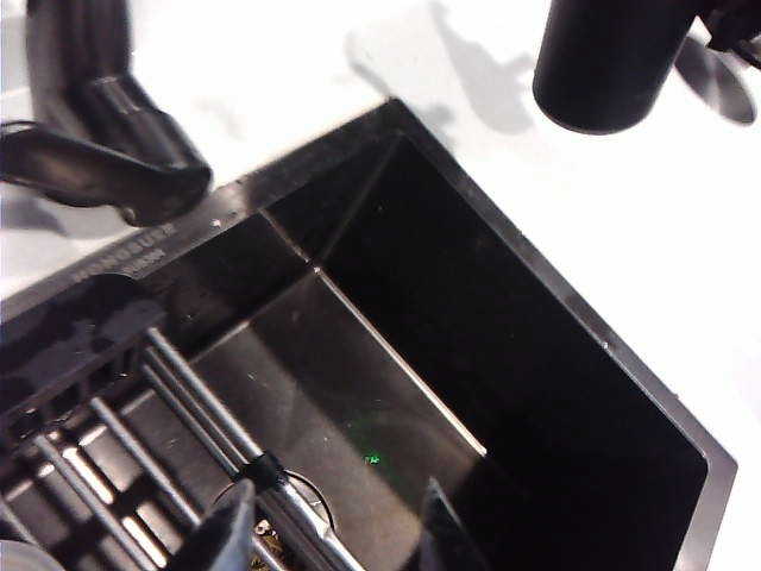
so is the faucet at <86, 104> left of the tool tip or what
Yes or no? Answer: Yes
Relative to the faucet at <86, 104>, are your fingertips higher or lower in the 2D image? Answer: Lower
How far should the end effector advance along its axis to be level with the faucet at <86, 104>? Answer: 170 millimeters
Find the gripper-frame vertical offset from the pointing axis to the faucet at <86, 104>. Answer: Up by 36 millimeters
